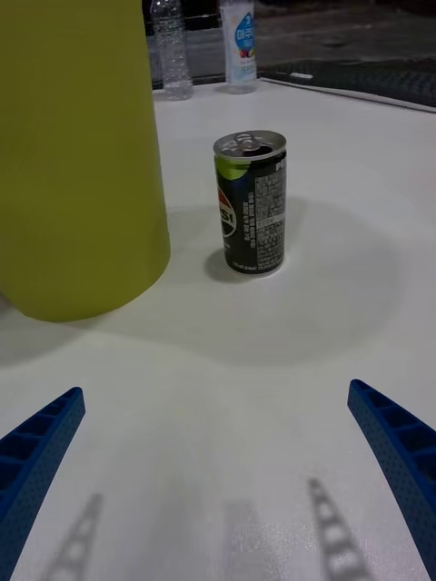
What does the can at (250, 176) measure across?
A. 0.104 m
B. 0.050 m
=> B. 0.050 m
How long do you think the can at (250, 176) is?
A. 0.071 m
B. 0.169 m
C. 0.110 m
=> C. 0.110 m
